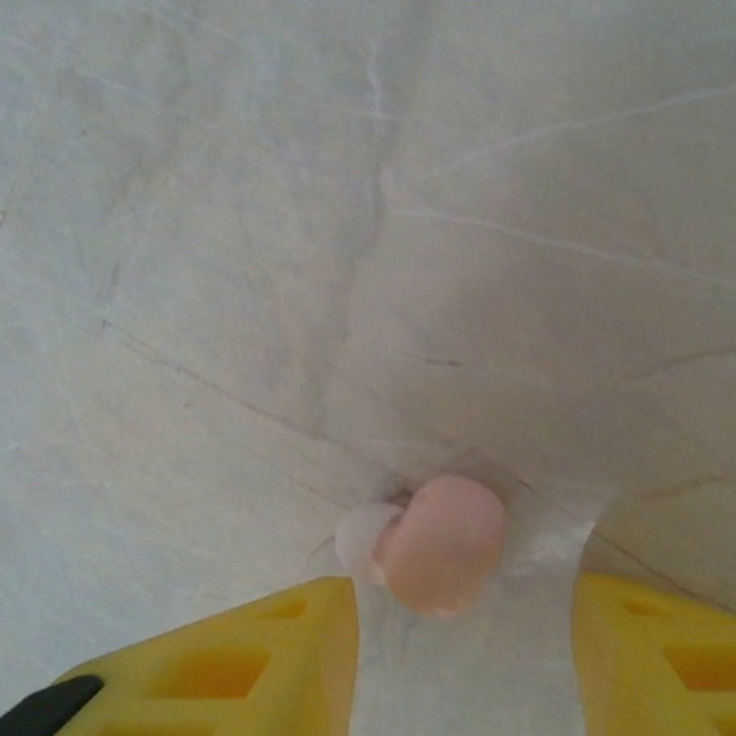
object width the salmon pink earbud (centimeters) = 2
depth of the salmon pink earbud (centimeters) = 9
